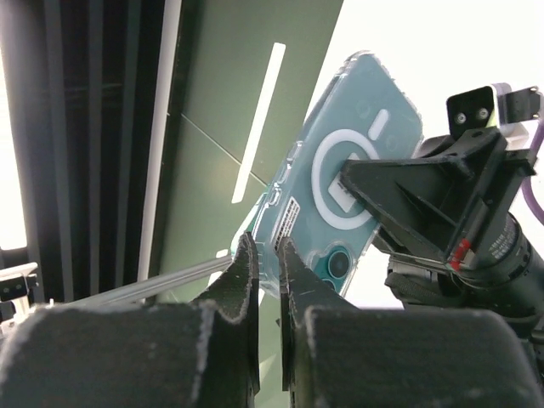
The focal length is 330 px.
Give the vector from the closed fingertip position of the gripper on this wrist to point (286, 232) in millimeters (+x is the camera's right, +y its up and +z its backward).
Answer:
(6, 3, -23)

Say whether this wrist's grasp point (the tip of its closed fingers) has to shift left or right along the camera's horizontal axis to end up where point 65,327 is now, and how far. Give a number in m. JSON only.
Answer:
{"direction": "left", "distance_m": 0.020}

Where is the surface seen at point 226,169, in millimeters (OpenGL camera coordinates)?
(-320, 238, -2162)

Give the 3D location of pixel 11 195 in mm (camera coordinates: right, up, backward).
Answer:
(-2005, 85, -2491)

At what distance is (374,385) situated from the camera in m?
0.030

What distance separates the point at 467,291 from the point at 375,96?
0.182 metres

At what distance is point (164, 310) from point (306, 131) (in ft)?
0.522

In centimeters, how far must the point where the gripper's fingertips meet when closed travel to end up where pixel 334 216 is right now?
5.4

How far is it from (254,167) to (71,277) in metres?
2.403

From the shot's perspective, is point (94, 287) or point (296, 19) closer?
point (296, 19)

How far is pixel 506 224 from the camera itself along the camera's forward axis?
0.727ft

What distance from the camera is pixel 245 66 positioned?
6.159 feet

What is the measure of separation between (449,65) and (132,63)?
2.254 metres

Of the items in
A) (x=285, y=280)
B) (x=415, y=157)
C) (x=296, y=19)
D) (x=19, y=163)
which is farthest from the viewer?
(x=19, y=163)

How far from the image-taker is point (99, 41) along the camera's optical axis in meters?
2.134

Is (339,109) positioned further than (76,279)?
No

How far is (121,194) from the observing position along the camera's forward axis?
2802 millimetres

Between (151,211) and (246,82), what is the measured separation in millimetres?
1526

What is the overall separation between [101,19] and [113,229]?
172.0 centimetres

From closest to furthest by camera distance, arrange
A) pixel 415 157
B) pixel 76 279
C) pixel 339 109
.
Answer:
pixel 339 109 < pixel 415 157 < pixel 76 279

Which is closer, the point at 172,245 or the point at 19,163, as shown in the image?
the point at 19,163

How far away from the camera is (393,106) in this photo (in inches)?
8.18

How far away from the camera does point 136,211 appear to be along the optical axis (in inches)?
114.67

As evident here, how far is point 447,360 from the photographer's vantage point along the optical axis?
31 millimetres

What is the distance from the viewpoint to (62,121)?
2347 millimetres

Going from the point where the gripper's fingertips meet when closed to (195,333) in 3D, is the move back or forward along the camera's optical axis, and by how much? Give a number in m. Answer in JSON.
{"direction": "back", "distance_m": 0.116}

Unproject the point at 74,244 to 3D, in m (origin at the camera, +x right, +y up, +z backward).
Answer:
(-1.846, -0.349, -3.018)
